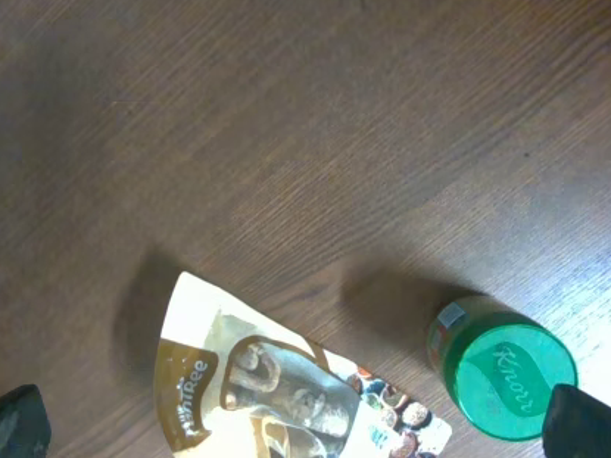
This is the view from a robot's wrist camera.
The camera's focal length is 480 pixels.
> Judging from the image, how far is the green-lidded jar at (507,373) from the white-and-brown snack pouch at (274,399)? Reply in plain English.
Measured in 3D, the distance from the green-lidded jar at (507,373) to the white-and-brown snack pouch at (274,399) is 0.144 metres.
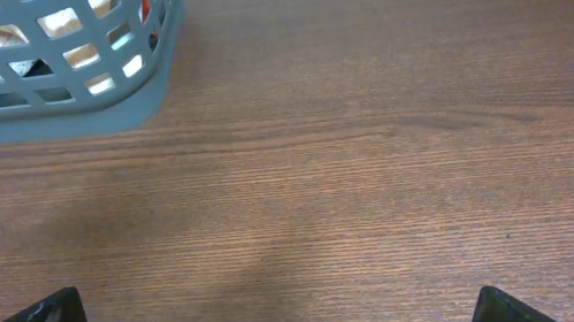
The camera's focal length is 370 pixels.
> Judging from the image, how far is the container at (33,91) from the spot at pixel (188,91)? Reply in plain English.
Measured in 3D, the distance from the container at (33,91) to the spot at pixel (188,91) is 0.107 metres.
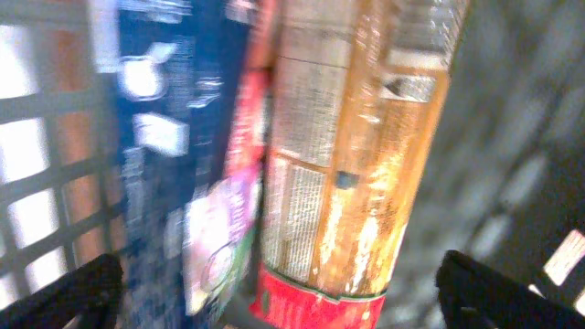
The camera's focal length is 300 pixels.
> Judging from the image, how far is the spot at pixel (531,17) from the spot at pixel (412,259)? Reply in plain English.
Measured in 3D, the distance from the spot at pixel (531,17) to the spot at pixel (412,259) is 0.140 metres.
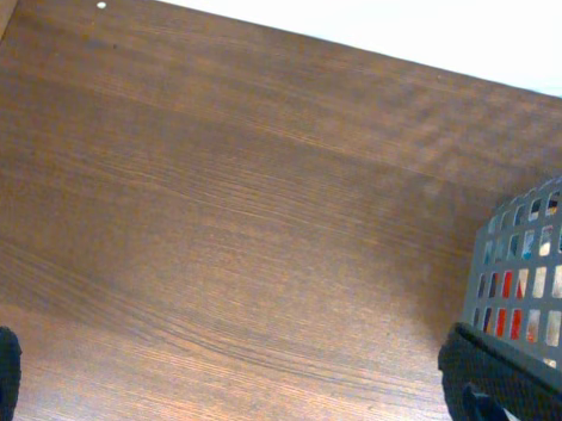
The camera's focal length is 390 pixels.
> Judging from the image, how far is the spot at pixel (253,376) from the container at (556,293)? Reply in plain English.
Measured in 3D, the distance from the spot at pixel (253,376) to the container at (556,293) is 0.292 metres.
